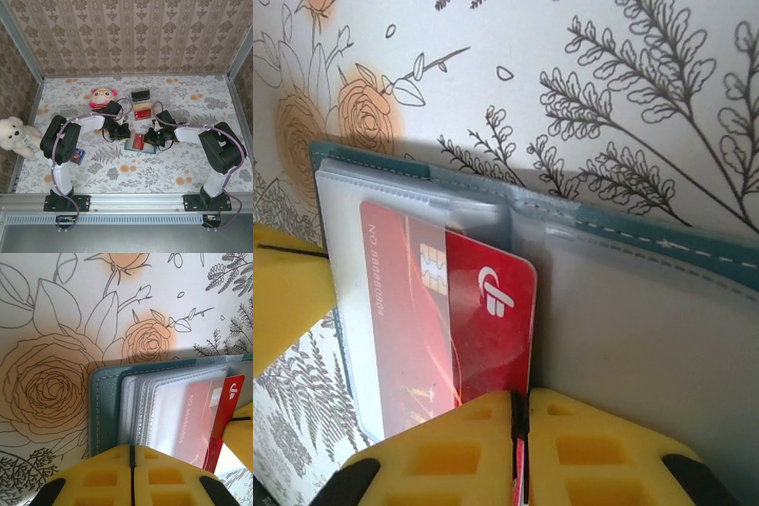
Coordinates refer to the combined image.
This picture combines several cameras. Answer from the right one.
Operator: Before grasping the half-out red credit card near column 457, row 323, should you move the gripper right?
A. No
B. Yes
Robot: A
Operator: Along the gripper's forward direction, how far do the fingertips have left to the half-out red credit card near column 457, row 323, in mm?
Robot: 8 millimeters.
